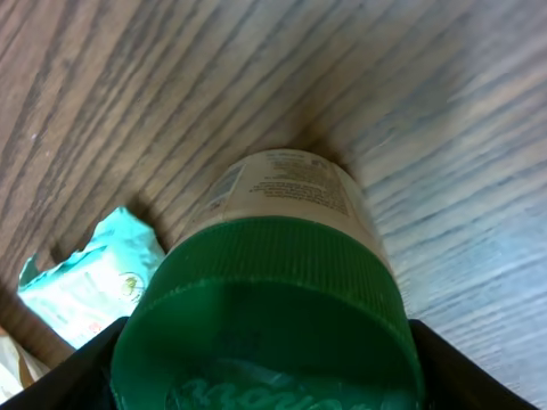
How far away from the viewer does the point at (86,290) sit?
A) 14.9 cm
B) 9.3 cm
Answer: A) 14.9 cm
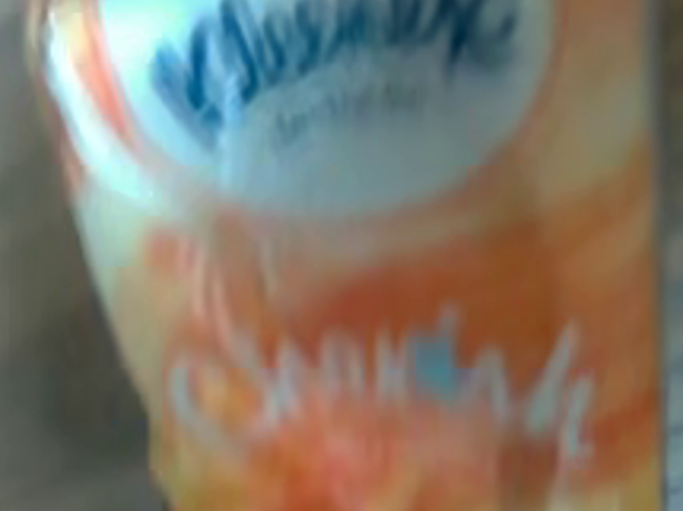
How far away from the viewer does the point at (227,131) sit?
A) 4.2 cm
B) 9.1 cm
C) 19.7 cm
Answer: B) 9.1 cm
